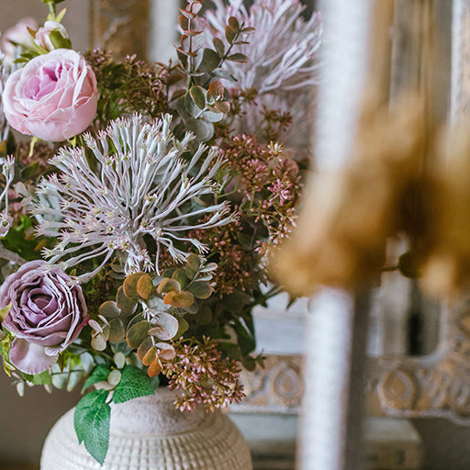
Tell me the distance from the viewpoint to the point at x=251, y=274. Give it in metres. Use a full sentence.
Answer:
The distance between the lens and the point at x=251, y=274 is 0.99 m.
How far is the point at x=16, y=442 beyond the flower arrangement at x=100, y=196 as seen from the camera? Give it in metres. Use a full sentence.
Answer:
The depth of the point at x=16, y=442 minus the depth of the flower arrangement at x=100, y=196 comes out to 0.53 m.
Is the white protea flower at x=129, y=197 more distant from the camera than 0.4 m? Return a boolean.
Answer:
true
Less than 2 m from the camera: is that where the point at x=151, y=219 is? Return a boolean.
Answer:
true
From the camera, how far is the point at x=355, y=73? Give it in metres. Use a full sentence.
Answer:
The range from the camera to the point at x=355, y=73 is 0.57 m.
